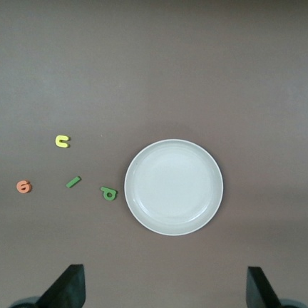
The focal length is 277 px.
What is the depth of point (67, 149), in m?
0.566
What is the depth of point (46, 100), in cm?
55.1
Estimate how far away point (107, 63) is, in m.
0.542
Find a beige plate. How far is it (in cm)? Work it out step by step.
Pixel: (173, 187)
Edge pixels: (124, 187), (223, 187)
Size in pixels = 223 - 124 = 99 px
Physical size: about 20.2 cm
Distance = focal length * physical size / size in pixels = 277 * 20.2 / 99 = 56.5 cm
